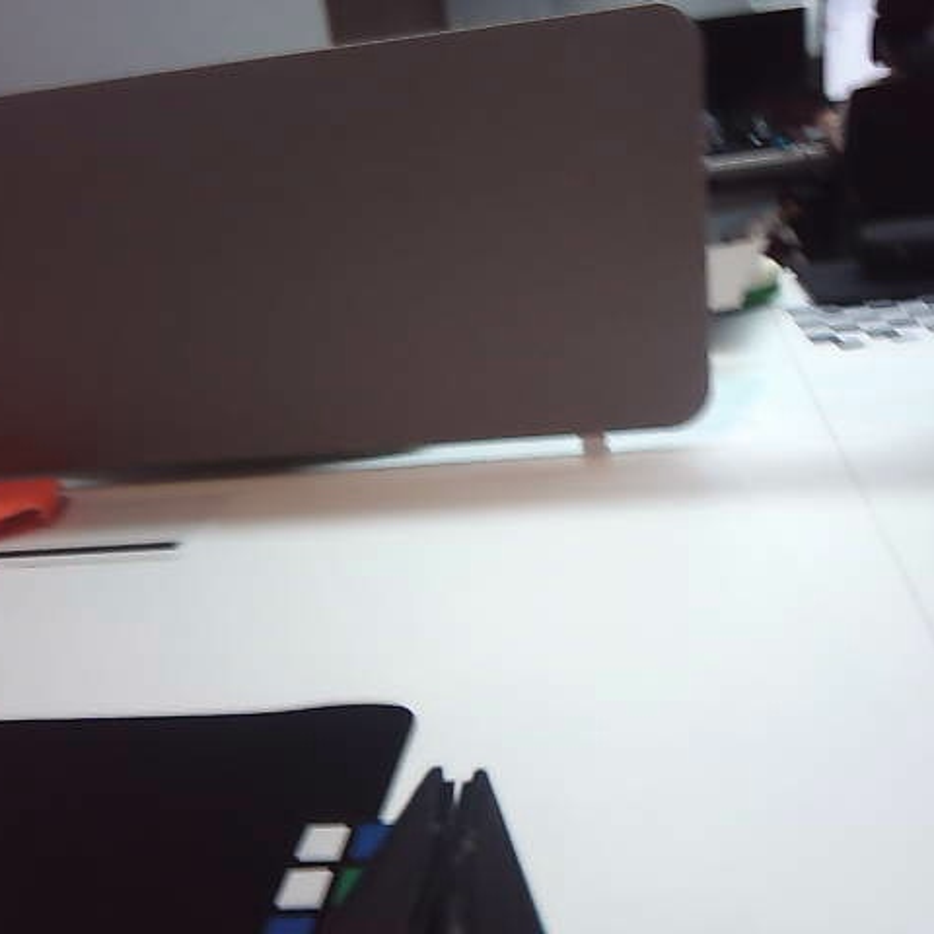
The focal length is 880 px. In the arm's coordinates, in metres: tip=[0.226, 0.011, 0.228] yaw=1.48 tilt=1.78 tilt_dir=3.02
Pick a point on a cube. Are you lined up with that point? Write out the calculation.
Cube: pixel (323, 864)
Where the gripper would land if lowered straight down: below the picture
Offset right in the picture ~ -0.085 m
Offset up in the picture ~ 0.157 m
Picture right, in the arm's axes = (cos(yaw), sin(yaw)) = (cos(1.48), sin(1.48)) = (0.091, 0.996)
Picture up, in the arm's axes = (-sin(yaw), cos(yaw)) = (-0.996, 0.091)
Move = offset right * picture right + offset up * picture up = -0.085 * (0.091, 0.996) + 0.157 * (-0.996, 0.091) = (-0.164, -0.070) m
New position = tip + move = (0.226, 0.011) + (-0.164, -0.070) = (0.062, -0.059) m
Distance to move = sqrt((-0.164)**2 + (-0.070)**2) = 0.178 m
Lined up (within 0.02 m)? 0.178 >= 0.02, so no
